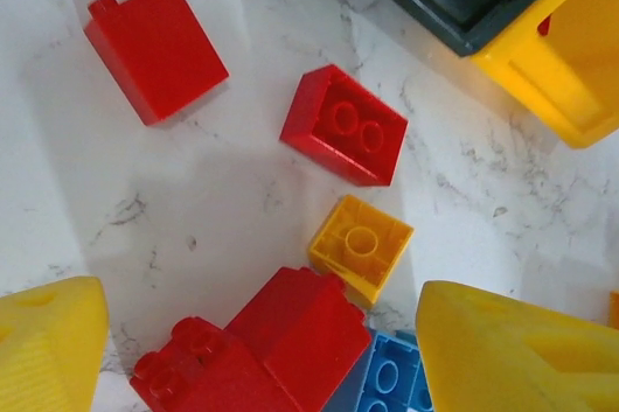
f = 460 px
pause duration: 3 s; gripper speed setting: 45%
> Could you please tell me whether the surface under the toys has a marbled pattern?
Yes, the surface is pale with grey marble-like veins.
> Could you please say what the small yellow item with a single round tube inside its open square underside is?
A toy building brick
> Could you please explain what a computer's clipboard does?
It temporarily holds copied or cut content so that it can be pasted elsewhere.
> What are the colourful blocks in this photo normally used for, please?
They are normally used as toys for building things by snapping them together.
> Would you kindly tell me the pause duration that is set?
3 seconds
> Is the red bricks near 256,368 less than 12 centimetres from the gripper's fingertips?
Yes.
